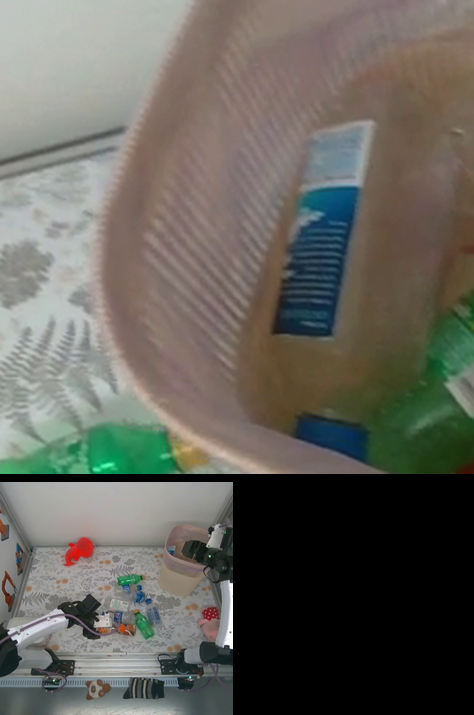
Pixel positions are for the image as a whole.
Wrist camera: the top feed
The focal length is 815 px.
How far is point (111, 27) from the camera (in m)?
0.630
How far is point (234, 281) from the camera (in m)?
0.323
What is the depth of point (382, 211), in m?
0.324
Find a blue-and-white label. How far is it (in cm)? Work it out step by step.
Position in the image: (322, 241)
Endpoints: (302, 337), (342, 124)
Span in the image = sqrt((342 - 302)^2 + (337 - 124)^2) = 217 px
Physical span: about 9.0 cm
Distance = focal length * physical span / span in the image = 815 * 9.0 / 217 = 33.8 cm
